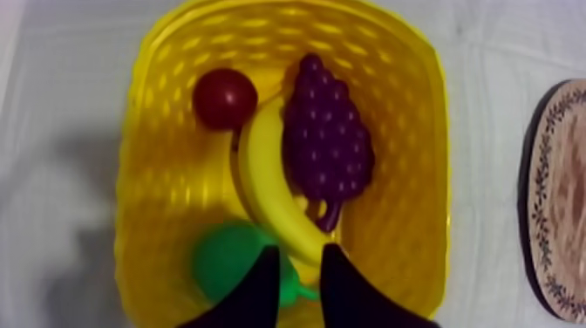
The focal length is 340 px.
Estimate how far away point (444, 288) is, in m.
0.18
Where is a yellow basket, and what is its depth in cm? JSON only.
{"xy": [411, 174], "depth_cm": 23.0}
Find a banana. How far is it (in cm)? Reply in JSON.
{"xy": [265, 183], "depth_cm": 25.5}
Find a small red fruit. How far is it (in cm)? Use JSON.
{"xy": [224, 99], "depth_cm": 25.4}
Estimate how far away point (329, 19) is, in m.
0.23
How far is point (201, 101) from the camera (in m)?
0.26
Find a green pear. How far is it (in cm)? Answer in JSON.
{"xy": [224, 263], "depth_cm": 23.1}
